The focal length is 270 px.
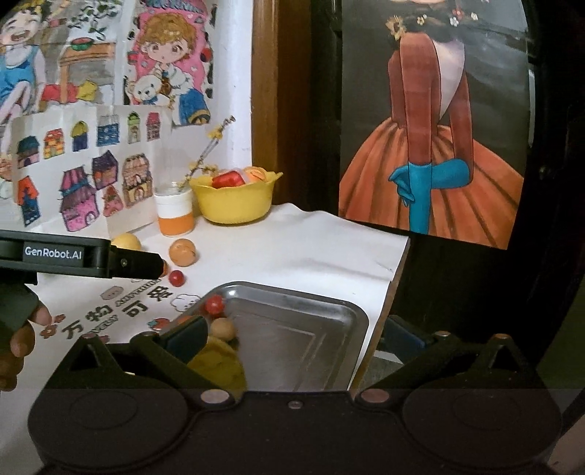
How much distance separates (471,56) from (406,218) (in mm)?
572

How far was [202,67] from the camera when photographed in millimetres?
535

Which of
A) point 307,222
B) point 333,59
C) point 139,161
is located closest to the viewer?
point 139,161

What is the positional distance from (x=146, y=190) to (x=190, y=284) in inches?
10.53

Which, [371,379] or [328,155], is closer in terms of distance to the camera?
[328,155]

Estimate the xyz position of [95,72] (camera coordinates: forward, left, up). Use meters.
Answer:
(0.315, 0.362, 0.327)

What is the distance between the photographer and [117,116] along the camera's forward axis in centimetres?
39.3

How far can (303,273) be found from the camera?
414 millimetres

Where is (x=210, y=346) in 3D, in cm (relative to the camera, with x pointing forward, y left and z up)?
(20.3, 6.7, -7.6)

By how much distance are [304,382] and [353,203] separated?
2.351 ft

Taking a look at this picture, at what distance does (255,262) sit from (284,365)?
228mm

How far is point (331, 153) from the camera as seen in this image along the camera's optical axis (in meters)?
0.827

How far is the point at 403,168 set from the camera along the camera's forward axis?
75.1 centimetres

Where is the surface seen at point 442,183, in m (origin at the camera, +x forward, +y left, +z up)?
(0.714, -0.438, 0.202)

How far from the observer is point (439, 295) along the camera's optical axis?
855 mm

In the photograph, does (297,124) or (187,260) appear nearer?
(187,260)

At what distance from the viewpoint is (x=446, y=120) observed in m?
0.634

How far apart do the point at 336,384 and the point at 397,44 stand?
859 mm

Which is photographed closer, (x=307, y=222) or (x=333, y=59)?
(x=307, y=222)

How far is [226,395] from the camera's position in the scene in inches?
2.19

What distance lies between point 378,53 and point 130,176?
74.2 centimetres

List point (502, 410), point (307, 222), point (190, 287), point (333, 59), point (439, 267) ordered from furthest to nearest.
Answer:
1. point (439, 267)
2. point (333, 59)
3. point (307, 222)
4. point (190, 287)
5. point (502, 410)

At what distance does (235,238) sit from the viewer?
540 millimetres
